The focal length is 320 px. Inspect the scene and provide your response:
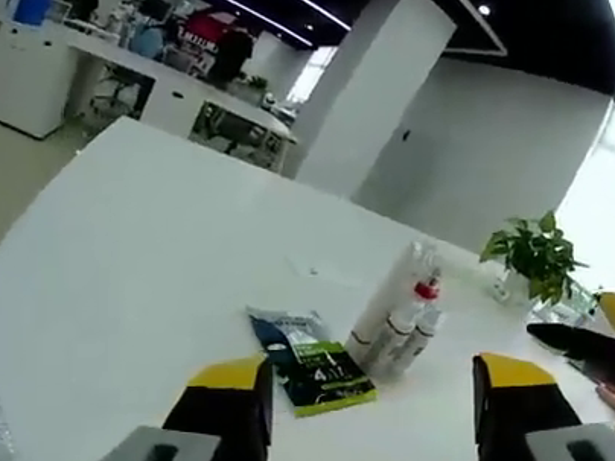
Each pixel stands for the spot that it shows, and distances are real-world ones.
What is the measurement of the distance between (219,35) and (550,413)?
4.977 meters

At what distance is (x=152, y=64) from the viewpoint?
7.707 ft

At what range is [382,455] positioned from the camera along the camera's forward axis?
0.265m

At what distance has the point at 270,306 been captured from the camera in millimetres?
432

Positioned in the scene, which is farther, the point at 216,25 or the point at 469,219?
the point at 216,25

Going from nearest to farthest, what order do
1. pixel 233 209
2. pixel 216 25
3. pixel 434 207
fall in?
pixel 233 209 < pixel 434 207 < pixel 216 25

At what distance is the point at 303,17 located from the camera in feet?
16.227

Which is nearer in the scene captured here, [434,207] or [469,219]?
[469,219]

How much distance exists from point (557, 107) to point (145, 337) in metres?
3.205

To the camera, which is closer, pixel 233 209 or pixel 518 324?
pixel 233 209

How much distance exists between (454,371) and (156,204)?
57.8 centimetres

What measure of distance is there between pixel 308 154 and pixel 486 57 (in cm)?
235.2

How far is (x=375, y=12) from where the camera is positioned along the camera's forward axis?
249.5cm

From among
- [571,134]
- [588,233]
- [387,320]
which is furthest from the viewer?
[571,134]

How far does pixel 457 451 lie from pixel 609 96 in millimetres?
3055

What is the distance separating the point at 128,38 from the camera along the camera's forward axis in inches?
101.17

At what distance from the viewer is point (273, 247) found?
0.595 metres

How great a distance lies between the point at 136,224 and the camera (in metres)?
0.433

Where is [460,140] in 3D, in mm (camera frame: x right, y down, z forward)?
(1542, -921, 2927)

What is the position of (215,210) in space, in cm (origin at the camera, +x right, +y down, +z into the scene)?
(-18.1, -3.6, 61.0)

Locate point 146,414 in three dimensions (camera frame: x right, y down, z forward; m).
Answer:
(-0.138, 0.148, 0.208)

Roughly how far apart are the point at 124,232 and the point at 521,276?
1141 millimetres

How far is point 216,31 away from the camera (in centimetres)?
389.7
